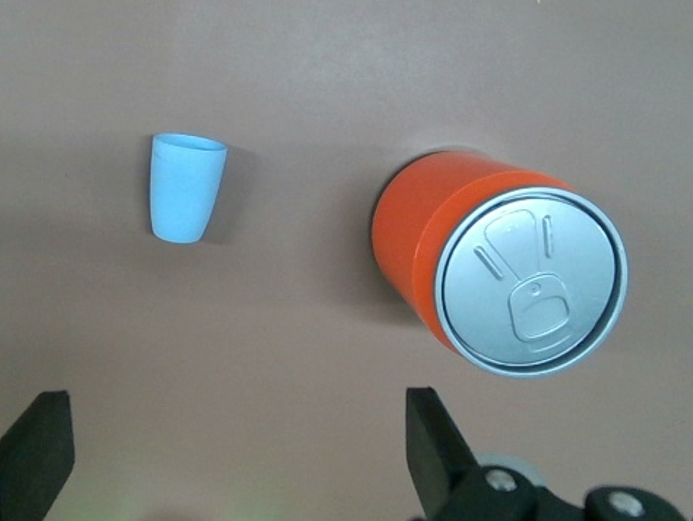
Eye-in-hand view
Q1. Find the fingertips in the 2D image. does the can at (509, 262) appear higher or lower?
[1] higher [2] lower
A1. [1]

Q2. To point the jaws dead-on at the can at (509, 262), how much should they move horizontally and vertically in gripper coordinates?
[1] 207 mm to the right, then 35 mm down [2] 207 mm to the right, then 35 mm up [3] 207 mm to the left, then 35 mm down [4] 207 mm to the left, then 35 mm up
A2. [1]

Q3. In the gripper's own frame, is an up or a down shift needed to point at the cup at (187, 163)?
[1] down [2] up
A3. [2]

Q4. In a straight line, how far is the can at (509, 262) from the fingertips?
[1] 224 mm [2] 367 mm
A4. [2]

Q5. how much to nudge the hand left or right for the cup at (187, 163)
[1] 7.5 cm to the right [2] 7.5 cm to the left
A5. [2]

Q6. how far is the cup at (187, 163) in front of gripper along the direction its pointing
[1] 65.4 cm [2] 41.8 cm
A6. [2]

